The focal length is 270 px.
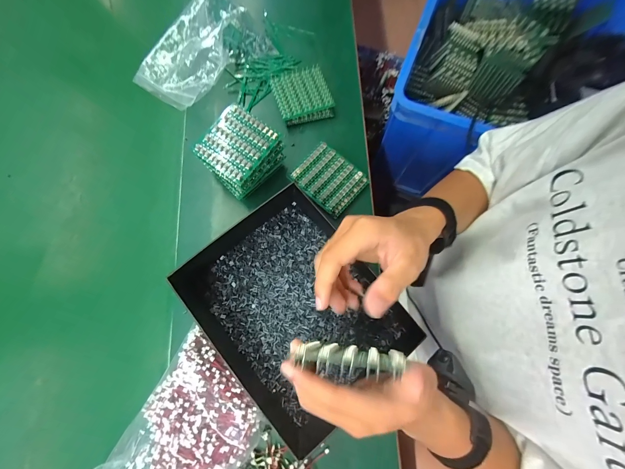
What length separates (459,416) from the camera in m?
0.249

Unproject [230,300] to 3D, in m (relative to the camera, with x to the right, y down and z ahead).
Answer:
(-0.103, 0.083, 0.339)

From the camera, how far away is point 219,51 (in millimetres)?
419

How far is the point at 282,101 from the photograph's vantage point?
435 mm

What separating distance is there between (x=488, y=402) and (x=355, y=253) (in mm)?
257

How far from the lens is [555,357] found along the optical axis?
21.7cm

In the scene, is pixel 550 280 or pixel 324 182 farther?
pixel 324 182

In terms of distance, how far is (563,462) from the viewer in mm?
224

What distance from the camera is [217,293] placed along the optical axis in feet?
1.121

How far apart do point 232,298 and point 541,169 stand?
362mm

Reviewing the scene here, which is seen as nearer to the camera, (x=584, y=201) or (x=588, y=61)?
(x=584, y=201)

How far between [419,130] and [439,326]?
15.86 inches

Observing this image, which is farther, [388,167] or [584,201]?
[388,167]

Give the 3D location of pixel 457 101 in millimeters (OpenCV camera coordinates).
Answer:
(364, -333, 672)

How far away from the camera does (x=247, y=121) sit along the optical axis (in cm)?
35.8

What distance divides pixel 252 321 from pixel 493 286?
0.273 m

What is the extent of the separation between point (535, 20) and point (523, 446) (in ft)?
3.043

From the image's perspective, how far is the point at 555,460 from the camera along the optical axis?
23.1 centimetres

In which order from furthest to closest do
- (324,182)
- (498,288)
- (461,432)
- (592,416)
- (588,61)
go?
(588,61) > (324,182) > (498,288) > (461,432) > (592,416)

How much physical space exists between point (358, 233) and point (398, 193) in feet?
2.282

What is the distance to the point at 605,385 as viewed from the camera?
0.183m

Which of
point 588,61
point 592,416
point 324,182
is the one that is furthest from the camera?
point 588,61

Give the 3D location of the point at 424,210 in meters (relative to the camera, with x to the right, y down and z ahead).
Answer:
(0.117, -0.025, 0.279)
